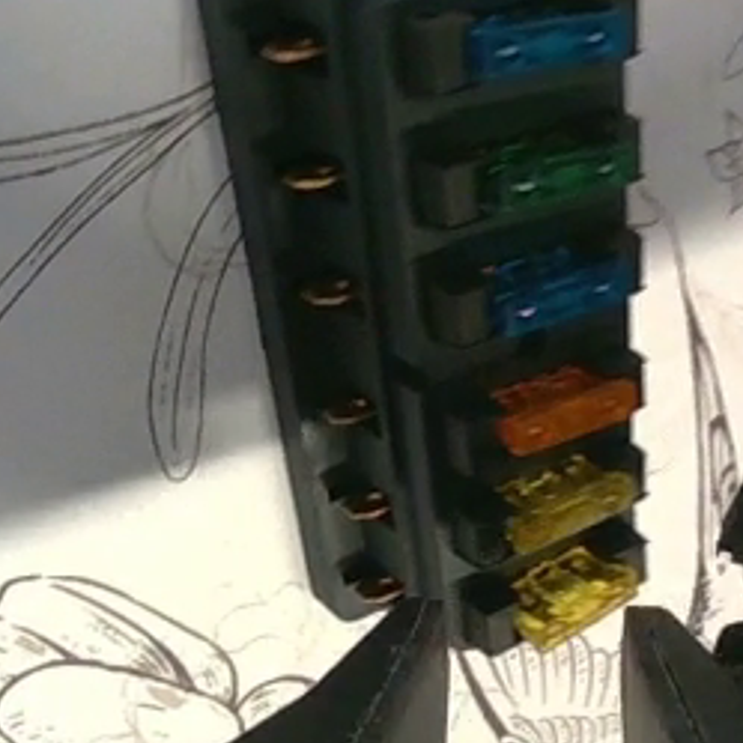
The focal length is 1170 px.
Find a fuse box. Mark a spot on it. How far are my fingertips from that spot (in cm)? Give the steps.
Where the fingertips would meet: at (495, 625), depth ≈ 15.0 cm
Fuse box: at (368, 273), depth ≈ 14.0 cm
Forward = object depth - fingertip depth = 14.0 - 15.0 = -1.0 cm
Right of the fingertips ≈ -1.5 cm
Down from the fingertips ≈ -4.3 cm
Total distance = √(forward² + right² + down²) = √((-1.0)² + (-1.5)² + (-4.3)²) = 4.7 cm
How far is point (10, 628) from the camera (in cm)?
15.7
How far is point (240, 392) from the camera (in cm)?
16.3
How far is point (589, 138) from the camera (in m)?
0.138
